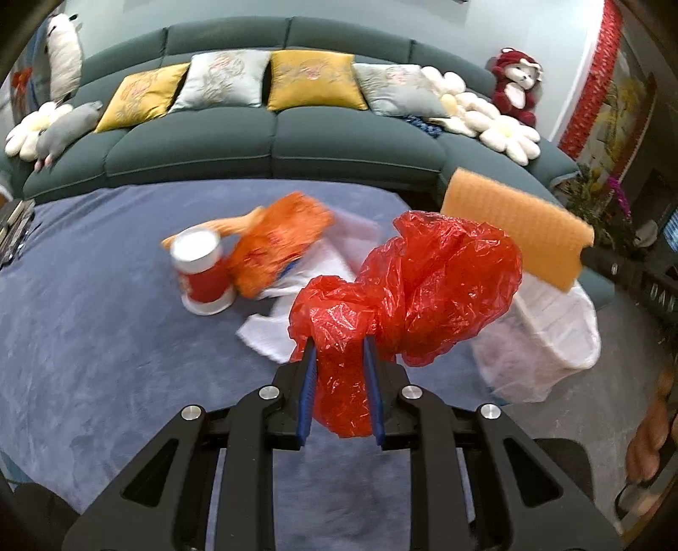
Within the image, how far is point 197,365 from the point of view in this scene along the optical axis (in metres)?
0.237

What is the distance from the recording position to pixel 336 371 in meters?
0.112

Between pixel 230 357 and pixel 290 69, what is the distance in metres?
1.223

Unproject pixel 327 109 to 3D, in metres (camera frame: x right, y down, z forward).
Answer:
(-0.054, -0.694, 0.939)

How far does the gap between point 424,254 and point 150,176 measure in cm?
102.2

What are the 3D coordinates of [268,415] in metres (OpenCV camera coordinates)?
(-0.022, 0.042, 0.068)

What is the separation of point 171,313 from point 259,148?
72.2 cm

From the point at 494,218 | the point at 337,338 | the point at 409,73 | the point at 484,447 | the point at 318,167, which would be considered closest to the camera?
the point at 484,447

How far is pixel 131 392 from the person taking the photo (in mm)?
193

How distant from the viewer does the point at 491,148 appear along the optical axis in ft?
3.628

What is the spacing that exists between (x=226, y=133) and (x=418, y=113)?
0.856 m

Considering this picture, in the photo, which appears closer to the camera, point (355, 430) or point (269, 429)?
point (269, 429)

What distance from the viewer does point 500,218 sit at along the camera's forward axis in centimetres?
17.1

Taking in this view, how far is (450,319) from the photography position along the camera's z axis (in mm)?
118

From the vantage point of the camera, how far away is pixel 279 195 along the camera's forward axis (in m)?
0.449

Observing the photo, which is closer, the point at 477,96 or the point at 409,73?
the point at 409,73

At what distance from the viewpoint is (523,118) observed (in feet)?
4.129

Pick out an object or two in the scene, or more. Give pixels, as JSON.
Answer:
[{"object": "blue tabletop", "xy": [106, 339]}]
